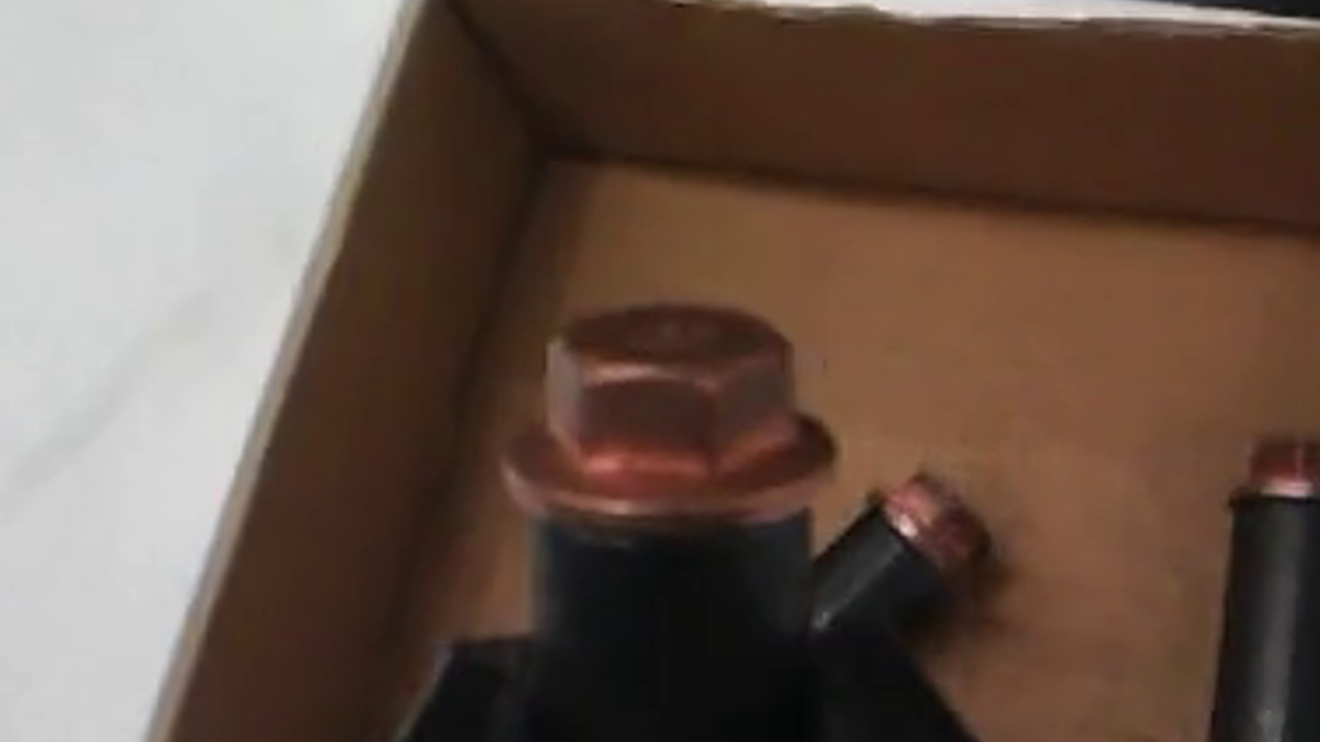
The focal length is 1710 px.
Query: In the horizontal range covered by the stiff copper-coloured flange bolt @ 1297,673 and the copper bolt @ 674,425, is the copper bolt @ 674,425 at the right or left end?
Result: left
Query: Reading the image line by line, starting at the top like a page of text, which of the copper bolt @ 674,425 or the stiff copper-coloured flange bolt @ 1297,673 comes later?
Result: the stiff copper-coloured flange bolt
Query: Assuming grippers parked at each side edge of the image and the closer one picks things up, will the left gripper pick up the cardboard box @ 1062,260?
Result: no
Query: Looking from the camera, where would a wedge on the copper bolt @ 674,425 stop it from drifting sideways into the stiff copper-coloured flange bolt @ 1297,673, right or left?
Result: right
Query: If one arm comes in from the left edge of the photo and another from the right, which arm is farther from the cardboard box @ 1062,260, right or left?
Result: left
